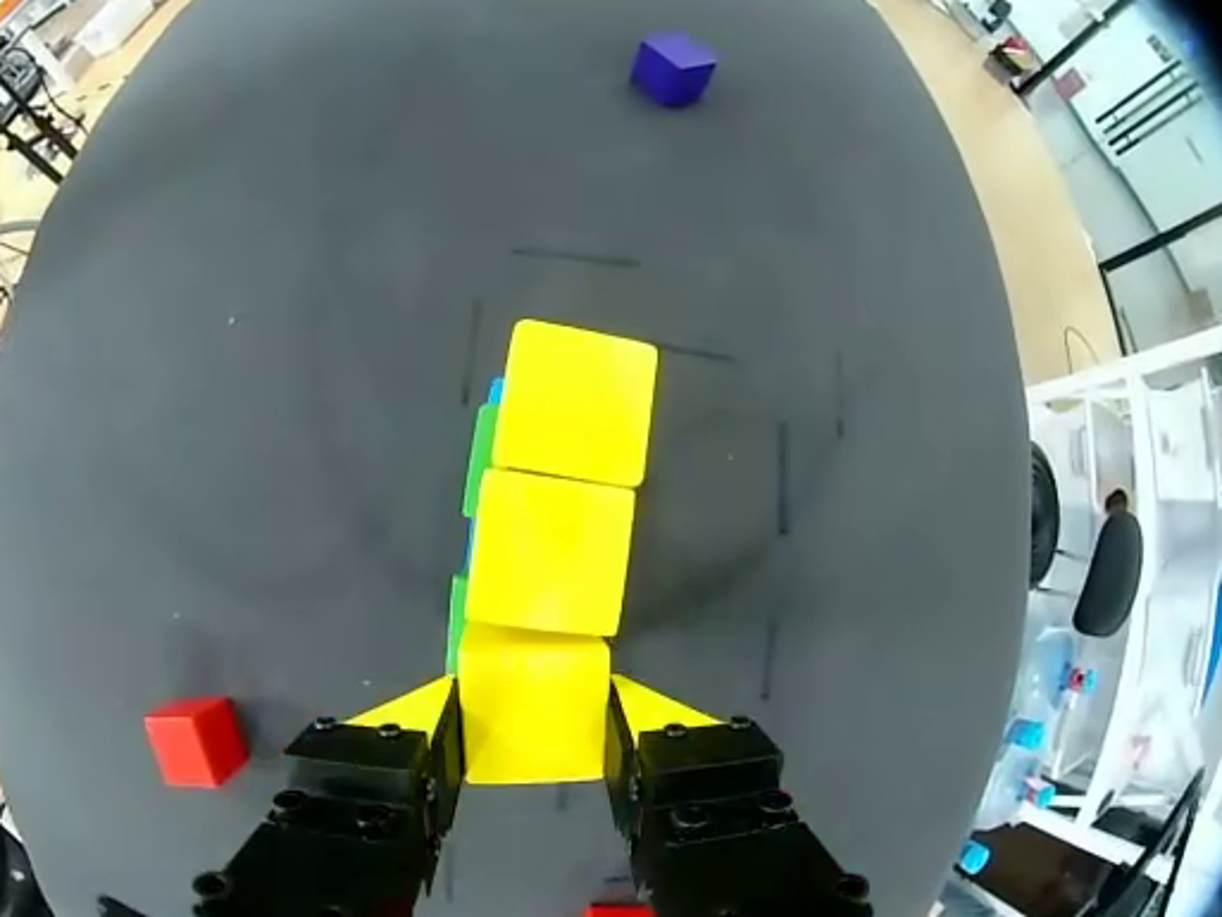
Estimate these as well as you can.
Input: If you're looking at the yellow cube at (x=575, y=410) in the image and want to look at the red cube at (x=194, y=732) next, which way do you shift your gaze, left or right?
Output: left
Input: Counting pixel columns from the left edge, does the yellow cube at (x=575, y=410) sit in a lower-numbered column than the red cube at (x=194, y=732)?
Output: no
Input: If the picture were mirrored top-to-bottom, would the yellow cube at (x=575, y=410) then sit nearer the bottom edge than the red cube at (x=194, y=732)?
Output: yes
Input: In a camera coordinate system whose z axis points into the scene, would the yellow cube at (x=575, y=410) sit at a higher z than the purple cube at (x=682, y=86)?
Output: no
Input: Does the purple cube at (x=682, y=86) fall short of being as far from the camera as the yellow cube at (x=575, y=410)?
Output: no
